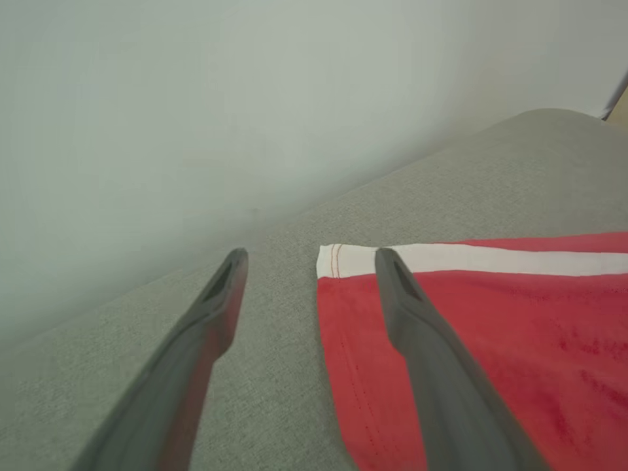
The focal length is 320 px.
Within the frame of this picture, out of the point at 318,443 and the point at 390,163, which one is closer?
the point at 318,443

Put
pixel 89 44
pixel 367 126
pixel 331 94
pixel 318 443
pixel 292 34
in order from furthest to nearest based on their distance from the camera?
pixel 367 126, pixel 331 94, pixel 292 34, pixel 89 44, pixel 318 443

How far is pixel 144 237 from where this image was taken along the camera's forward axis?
14.75 inches

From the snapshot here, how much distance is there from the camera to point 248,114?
369 mm

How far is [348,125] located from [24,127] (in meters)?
0.368

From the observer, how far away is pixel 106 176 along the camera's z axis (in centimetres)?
31.7

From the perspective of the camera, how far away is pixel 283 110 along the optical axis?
1.285 ft

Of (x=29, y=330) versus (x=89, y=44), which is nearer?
(x=89, y=44)

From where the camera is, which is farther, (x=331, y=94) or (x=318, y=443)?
(x=331, y=94)

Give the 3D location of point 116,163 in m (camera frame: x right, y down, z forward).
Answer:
(-0.199, -0.073, 0.314)

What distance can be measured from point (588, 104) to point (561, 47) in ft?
1.108

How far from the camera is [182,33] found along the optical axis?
11.41 inches

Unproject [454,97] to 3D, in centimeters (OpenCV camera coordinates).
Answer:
(24.8, -24.4, 56.4)

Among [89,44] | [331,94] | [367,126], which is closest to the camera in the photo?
[89,44]

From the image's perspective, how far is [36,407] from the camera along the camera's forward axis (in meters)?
0.184

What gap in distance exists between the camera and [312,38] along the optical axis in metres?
0.364

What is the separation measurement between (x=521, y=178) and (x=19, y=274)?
56.2cm

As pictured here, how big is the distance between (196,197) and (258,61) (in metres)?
0.169

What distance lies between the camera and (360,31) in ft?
1.292

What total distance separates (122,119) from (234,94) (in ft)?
0.382

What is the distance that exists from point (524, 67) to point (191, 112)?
647 mm

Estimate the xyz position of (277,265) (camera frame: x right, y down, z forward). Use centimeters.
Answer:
(-3.1, 2.7, 27.3)

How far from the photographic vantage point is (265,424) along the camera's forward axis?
170mm
